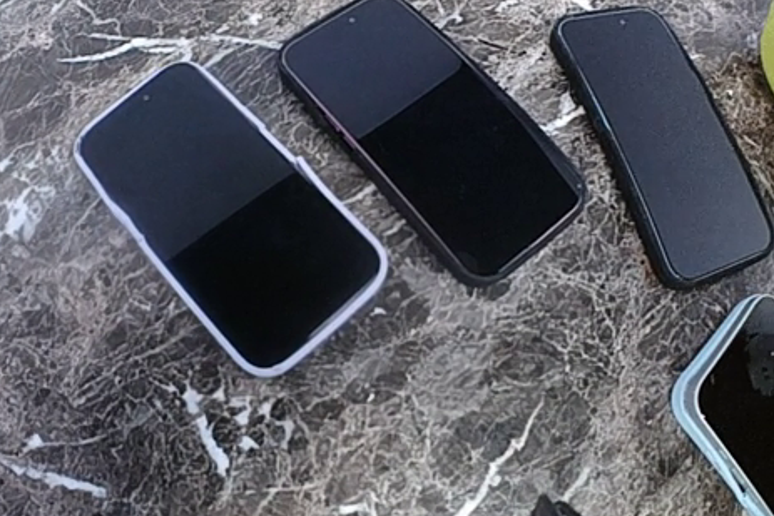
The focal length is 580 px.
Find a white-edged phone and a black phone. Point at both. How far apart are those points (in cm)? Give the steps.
White-edged phone: pixel (234, 219), depth ≈ 24.0 cm
Black phone: pixel (472, 171), depth ≈ 24.1 cm
Difference in the image plane ≈ 10.4 cm
Depth difference = 24.1 − 24.0 = 0.1 cm
Total distance = √(difference in the image plane² + depth difference²) = √(10.4² + 0.1²) = 10.4 cm
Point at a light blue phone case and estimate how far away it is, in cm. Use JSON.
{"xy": [684, 396], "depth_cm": 19.6}
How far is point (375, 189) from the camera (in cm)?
25.3
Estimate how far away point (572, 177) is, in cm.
23.8
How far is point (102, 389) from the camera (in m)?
0.231
